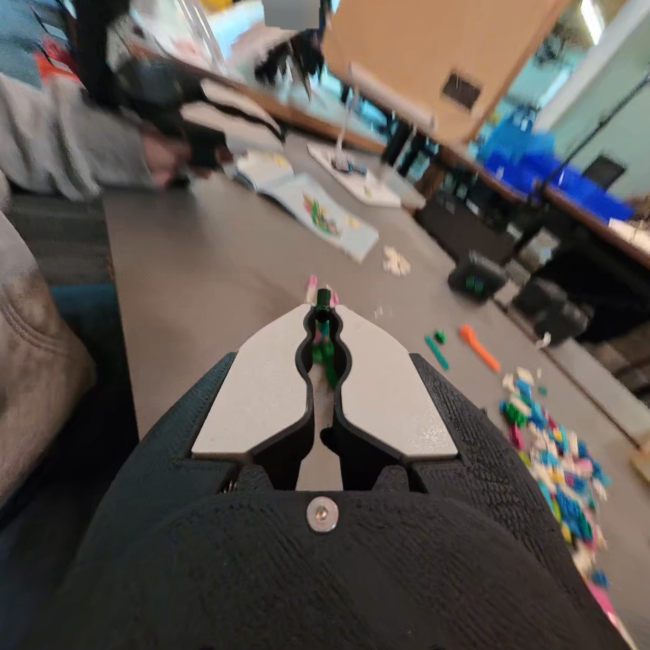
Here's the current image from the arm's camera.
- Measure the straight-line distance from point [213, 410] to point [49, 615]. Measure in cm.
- Around 4 cm.
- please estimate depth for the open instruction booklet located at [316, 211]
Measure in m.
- Around 0.45 m.
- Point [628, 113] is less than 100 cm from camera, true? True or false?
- False.
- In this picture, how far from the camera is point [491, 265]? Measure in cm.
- Around 47 cm.
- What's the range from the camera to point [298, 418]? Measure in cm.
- Around 7 cm.
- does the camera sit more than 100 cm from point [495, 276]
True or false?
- False.
